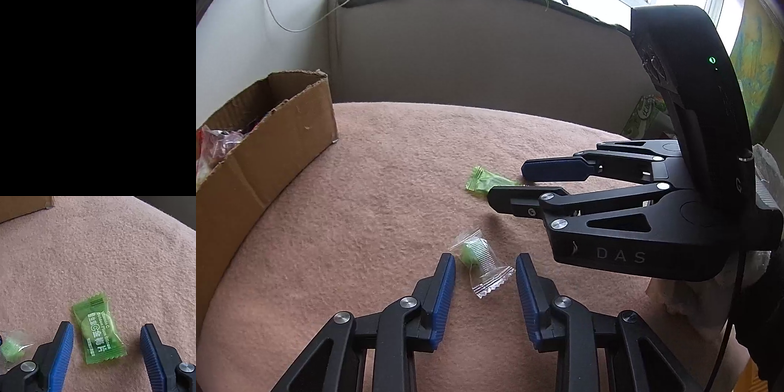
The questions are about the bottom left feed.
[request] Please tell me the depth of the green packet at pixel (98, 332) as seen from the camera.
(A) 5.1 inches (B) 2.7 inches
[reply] A
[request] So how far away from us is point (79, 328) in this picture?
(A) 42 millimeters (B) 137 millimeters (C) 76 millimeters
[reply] B
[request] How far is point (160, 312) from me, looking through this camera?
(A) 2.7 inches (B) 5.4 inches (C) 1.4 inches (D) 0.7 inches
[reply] B
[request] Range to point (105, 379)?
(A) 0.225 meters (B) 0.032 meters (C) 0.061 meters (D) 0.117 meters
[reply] D
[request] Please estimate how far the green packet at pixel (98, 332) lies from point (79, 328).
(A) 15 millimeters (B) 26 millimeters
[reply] A
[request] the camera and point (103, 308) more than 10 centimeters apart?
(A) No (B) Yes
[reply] B
